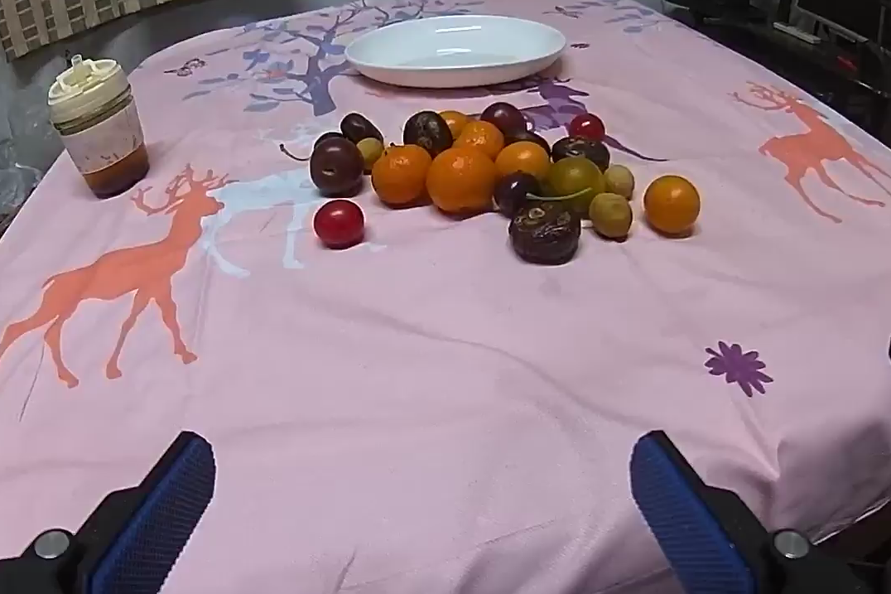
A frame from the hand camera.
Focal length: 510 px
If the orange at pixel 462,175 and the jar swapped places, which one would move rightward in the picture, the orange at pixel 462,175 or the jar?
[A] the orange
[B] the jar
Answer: [B] the jar
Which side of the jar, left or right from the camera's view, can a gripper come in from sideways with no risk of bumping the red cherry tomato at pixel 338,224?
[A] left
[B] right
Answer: [A] left
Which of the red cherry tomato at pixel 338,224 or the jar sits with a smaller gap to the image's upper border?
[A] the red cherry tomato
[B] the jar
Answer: [B] the jar
